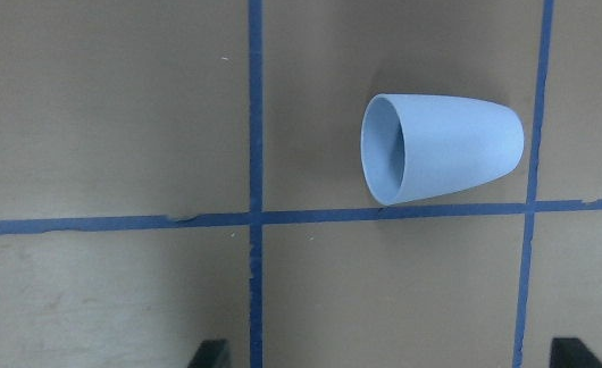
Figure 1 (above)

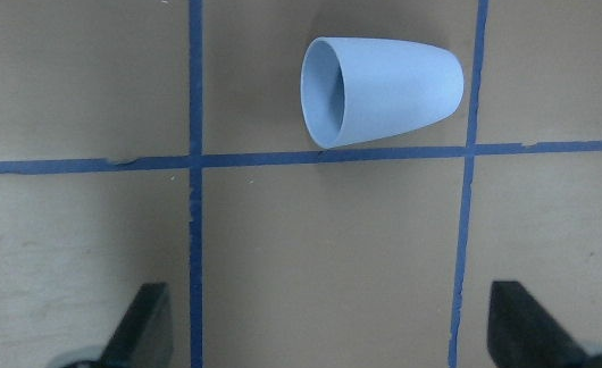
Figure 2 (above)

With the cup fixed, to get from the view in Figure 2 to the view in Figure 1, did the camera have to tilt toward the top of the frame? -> yes
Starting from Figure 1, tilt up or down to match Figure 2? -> down
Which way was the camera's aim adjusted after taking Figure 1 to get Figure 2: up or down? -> down
